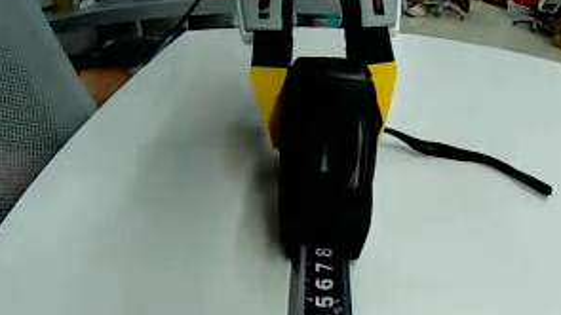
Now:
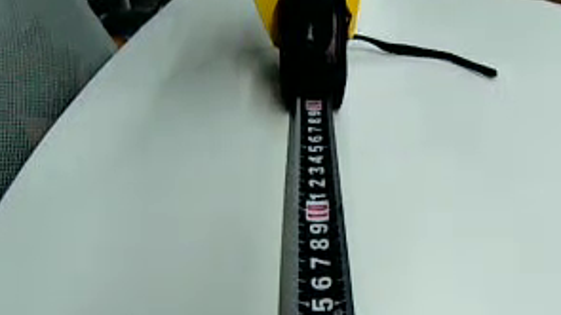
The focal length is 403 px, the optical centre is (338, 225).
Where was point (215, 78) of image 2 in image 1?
[201, 180]
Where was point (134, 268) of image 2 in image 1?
out of view
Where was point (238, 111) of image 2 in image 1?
[226, 244]
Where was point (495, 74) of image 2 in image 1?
[551, 191]
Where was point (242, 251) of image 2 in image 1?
out of view
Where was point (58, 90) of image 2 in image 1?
[19, 163]
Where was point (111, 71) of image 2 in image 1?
[81, 145]
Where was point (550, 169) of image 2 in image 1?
out of view
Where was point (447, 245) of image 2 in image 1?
out of view
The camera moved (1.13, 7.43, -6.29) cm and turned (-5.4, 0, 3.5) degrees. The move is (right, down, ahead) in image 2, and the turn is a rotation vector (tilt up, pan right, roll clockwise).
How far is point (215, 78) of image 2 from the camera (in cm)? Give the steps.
In image 1: (201, 180)
Lens distortion: too large to triangulate
Depth by eye ≈ 30.2 cm
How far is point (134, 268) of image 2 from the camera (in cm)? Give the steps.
In image 1: out of view, so can't triangulate
Depth by eye ≈ 17.3 cm
